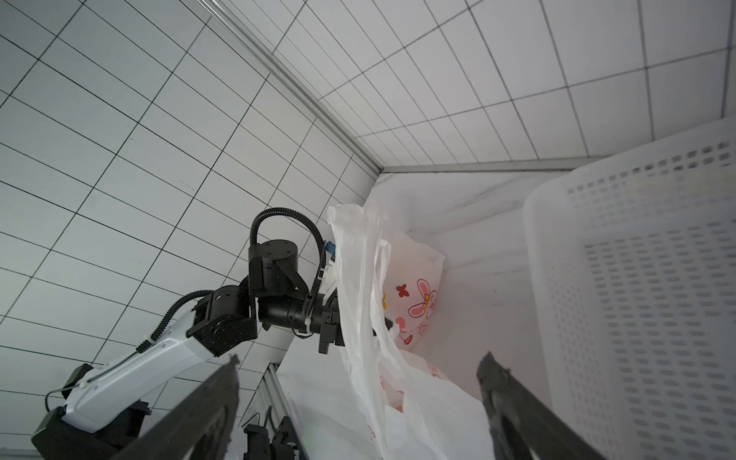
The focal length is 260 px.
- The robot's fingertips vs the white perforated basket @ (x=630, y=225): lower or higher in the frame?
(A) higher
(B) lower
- B
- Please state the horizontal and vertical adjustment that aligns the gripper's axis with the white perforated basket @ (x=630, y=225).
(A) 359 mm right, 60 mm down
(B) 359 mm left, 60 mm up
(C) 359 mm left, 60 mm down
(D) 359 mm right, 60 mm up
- A
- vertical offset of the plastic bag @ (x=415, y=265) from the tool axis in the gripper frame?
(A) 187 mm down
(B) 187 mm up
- A
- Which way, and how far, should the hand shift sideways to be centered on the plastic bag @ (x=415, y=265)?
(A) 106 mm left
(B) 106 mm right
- B
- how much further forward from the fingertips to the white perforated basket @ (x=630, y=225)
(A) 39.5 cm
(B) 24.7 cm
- B
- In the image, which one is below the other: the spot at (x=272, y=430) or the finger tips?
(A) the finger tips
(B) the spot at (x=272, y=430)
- B
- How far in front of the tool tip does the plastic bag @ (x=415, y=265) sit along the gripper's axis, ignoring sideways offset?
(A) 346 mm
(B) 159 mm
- A
